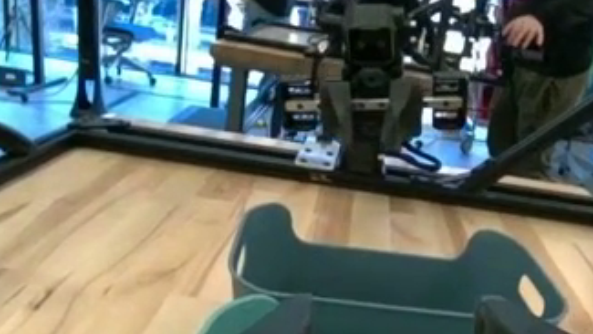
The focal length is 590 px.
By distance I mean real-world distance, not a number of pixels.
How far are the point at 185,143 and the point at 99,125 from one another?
0.098 meters

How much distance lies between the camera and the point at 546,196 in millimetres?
670

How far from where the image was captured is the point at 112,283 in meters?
0.409

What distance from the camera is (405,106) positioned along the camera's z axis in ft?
1.694

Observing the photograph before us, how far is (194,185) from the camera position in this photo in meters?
0.592

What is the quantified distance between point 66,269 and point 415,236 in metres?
0.292

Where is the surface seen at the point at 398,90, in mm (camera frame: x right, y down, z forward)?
(90, -66, 518)

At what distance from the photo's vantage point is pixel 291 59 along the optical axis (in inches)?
23.56

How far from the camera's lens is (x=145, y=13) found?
10.168 feet

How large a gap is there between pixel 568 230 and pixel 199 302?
39.2 centimetres

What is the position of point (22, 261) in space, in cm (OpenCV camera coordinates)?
(-19.1, 6.7, 42.6)

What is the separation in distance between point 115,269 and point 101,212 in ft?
0.320

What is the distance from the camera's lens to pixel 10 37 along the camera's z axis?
348.1 centimetres

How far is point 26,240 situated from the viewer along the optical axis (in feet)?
1.491

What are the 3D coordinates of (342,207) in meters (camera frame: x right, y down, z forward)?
(0.046, 0.040, 0.580)

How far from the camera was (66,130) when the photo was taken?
672 millimetres
